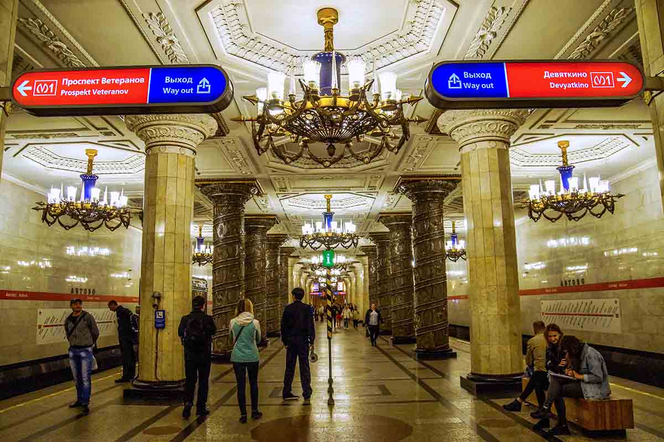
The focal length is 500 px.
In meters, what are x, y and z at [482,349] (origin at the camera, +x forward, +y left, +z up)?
(7.94, -2.39, -2.04)

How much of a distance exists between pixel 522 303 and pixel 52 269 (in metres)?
15.3

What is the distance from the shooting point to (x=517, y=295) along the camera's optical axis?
26.1 feet

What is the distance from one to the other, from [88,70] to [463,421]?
5.65 meters

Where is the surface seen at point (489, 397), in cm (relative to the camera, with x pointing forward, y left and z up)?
(766, -241, -269)

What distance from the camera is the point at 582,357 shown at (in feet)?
18.4

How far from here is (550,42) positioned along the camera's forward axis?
6.52 metres

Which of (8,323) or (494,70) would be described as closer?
(494,70)

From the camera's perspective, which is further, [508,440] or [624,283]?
[624,283]

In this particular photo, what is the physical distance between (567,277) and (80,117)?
13477mm

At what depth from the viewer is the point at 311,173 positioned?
12969 millimetres

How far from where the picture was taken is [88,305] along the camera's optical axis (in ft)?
47.8

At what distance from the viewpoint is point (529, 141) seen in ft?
34.7

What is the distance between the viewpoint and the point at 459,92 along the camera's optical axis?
404cm

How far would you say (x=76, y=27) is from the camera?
590 cm

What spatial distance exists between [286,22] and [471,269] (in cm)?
476

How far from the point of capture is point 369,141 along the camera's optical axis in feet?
35.8

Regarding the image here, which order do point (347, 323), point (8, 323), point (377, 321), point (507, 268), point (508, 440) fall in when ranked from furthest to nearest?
point (347, 323) > point (377, 321) > point (8, 323) > point (507, 268) > point (508, 440)

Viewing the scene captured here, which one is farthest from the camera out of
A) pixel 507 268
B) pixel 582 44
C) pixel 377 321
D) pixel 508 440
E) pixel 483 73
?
pixel 377 321

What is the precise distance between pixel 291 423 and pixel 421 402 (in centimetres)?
224

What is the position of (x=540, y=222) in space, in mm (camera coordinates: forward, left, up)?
(16781, -6989, -56)

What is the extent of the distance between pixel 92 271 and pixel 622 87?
14.7m

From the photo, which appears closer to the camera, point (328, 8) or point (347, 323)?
point (328, 8)
